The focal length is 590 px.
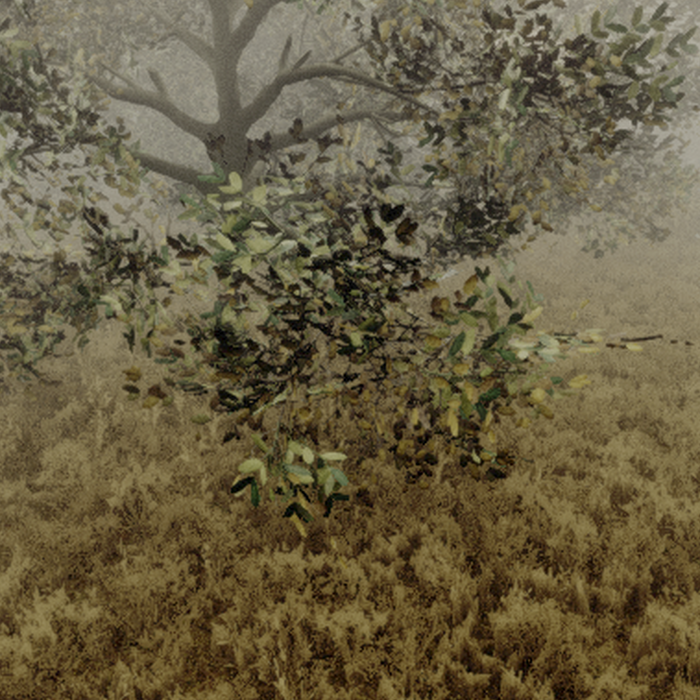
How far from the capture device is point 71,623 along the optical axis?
5.54 metres

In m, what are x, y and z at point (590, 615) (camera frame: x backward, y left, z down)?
(-5.26, -2.08, 2.25)

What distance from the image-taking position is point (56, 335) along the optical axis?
317 inches

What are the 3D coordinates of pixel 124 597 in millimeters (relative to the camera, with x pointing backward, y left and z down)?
(-5350, 1841, 2004)

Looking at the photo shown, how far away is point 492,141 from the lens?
4.78m

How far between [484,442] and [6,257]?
6.29m

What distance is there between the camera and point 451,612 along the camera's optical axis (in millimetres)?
5377

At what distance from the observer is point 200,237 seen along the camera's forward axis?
12.3 metres

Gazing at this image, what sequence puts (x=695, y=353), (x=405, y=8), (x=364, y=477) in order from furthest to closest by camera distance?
(x=695, y=353) > (x=364, y=477) > (x=405, y=8)

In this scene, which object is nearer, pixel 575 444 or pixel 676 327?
pixel 575 444

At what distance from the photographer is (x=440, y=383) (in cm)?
416

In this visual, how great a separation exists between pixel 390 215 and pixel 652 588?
4.45m

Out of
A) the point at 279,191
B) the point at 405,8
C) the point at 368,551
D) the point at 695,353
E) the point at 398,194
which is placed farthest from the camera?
the point at 398,194

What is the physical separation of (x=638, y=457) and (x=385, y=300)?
4.41m

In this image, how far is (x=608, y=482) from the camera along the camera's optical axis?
22.0ft

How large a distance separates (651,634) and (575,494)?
5.66 feet

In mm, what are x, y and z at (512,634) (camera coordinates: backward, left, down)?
(-4879, -1300, 2199)

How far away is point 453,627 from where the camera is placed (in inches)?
215

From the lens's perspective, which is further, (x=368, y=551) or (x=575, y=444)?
(x=575, y=444)

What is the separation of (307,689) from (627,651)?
261 centimetres

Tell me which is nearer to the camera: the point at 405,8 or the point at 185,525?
the point at 405,8

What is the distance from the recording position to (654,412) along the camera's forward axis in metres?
7.79

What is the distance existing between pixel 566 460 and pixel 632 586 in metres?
1.98
